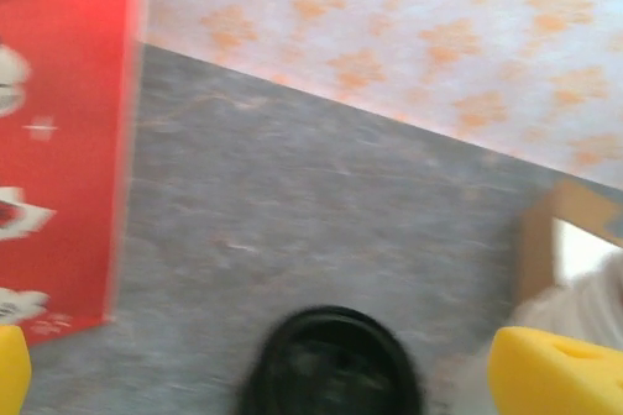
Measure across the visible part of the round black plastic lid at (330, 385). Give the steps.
True size ≈ 9.1 cm
Edge pixels: (245, 385), (418, 385)
Size in the image = 418 - 245 = 173 px
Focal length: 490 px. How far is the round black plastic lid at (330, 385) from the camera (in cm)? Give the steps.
Distance = focal length · true size / size in the image = 490 · 9.1 / 173 = 25.8 cm
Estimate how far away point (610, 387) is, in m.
0.067
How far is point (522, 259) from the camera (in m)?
0.435
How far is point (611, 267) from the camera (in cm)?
21.2
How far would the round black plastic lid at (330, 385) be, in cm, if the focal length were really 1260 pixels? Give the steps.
Distance = focal length · true size / size in the image = 1260 · 9.1 / 173 = 66.3 cm
